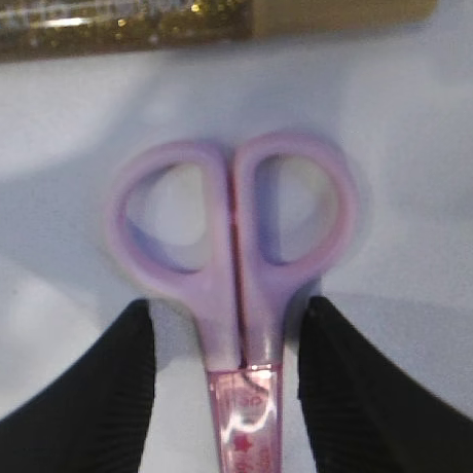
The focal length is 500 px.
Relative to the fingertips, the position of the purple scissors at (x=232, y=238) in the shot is higher.
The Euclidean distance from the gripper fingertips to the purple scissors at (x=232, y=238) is 22 millimetres.
